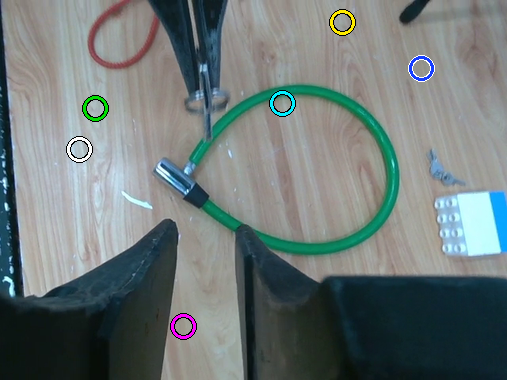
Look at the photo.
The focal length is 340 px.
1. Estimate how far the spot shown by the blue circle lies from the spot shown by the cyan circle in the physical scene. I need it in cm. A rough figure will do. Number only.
19
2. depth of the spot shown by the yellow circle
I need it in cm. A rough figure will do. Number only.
42
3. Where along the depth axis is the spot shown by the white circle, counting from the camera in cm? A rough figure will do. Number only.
32
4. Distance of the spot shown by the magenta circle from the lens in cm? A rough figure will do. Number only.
32
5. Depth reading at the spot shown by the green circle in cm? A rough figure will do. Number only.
33
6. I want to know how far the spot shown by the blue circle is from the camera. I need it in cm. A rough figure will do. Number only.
43
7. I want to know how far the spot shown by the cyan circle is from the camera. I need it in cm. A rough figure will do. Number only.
38
